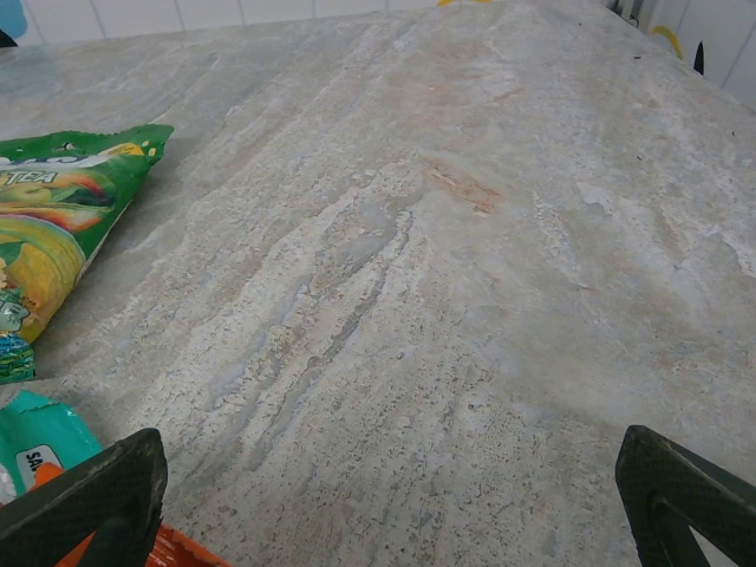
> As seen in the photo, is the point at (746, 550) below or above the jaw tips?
below
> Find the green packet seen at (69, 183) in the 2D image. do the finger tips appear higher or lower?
lower
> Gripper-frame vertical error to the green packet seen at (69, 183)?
up: 2.3 cm
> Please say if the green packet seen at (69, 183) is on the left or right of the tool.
left
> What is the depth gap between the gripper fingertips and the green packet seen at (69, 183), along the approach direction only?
roughly 13.2 cm
